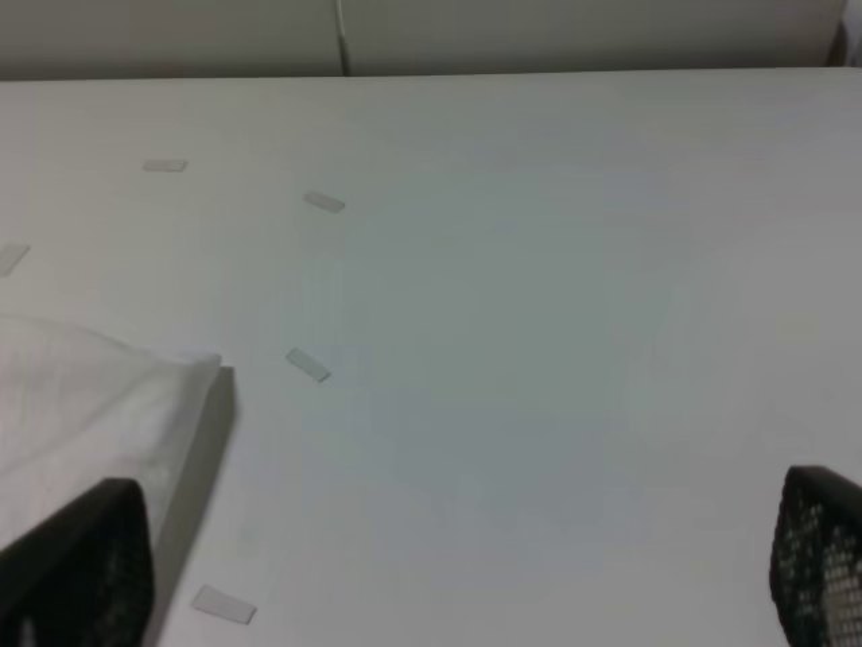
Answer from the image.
Aligning the TCP with the shirt at pixel column 82, row 391 requires a shift to the left.
The axial distance from the jaws to the shirt at pixel column 82, row 391 is 27.0 cm.
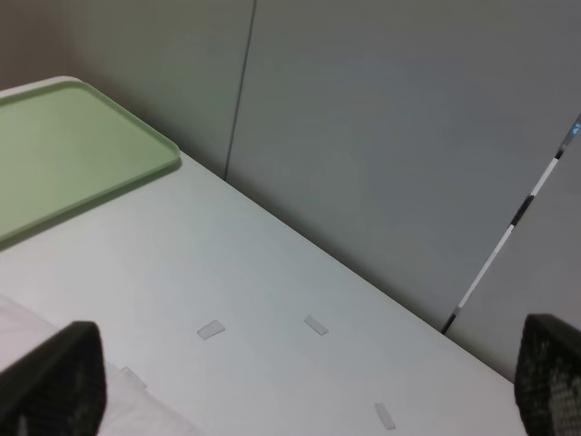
Aligning the TCP with the shirt at pixel column 146, row 419 requires a shift to the left.
The axial distance from the jaws to the shirt at pixel column 146, row 419 is 28.5 cm.
